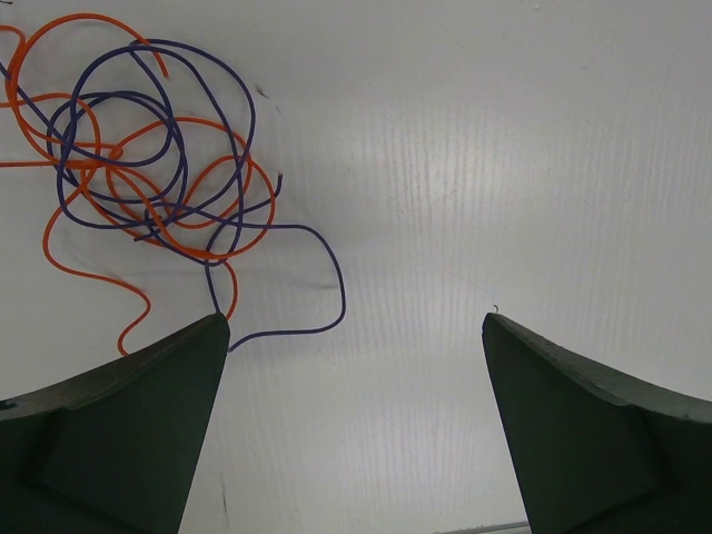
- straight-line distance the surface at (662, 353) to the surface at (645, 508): 0.240 m
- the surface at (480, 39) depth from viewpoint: 0.198 m
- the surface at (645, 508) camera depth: 0.065 m
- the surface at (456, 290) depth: 0.233 m
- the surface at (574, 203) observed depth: 0.225 m
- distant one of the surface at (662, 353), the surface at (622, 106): the surface at (662, 353)
